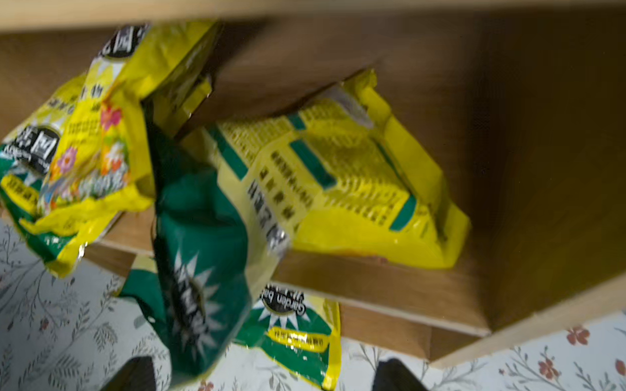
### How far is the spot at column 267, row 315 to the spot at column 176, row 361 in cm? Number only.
17.1

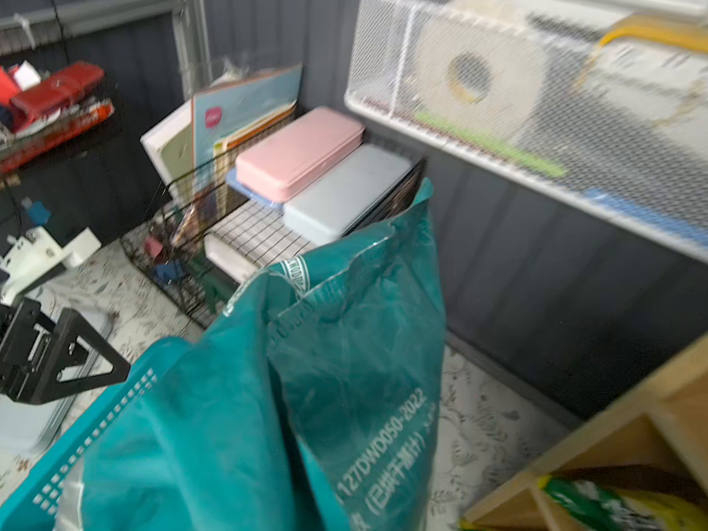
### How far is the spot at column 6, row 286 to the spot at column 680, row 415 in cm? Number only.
47.1

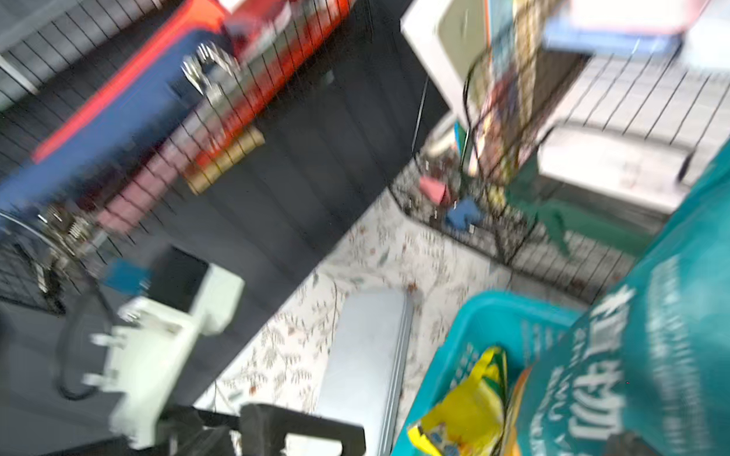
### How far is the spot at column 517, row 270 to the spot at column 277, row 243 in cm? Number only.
33.1

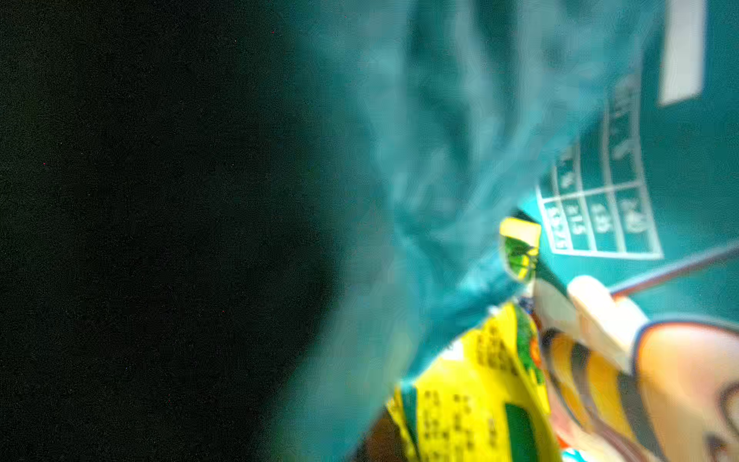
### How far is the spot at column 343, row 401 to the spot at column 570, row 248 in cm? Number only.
8.9

